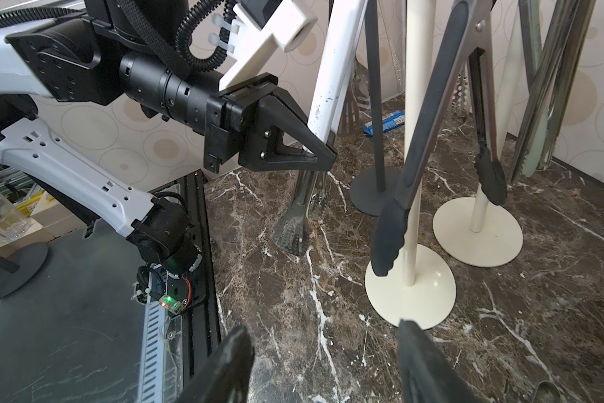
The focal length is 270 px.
I want to know how far the marble at (541, 320) is from the camera. -> approx. 36.5 centimetres
Is the gripper currently to the right of the marble at (541, 320), so that it must move left? -> no
